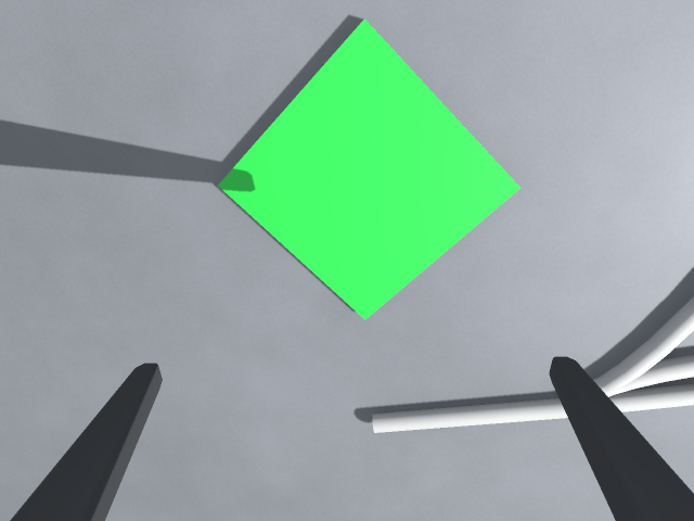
Prompt: How much approach distance remains between the fingertips and the tile at (368, 175)?
Response: Something like 7 cm.

Prompt: Question for the scene: gripper goes 10 cm ahead in its facing direction — is pixel (285, 313) still beyond it? Yes or no?
Response: No.

Prompt: What lateral and vertical jog brings the TCP onto the line toward pixel (420, 131)?
Response: I'd say 2 cm right and 2 cm up.

Prompt: I need to center on pixel (285, 313). Shift left or right?
Response: My answer: left.

Prompt: Test item: indicate whether pixel (62, 428) is located left or right of the gripper.
Response: left

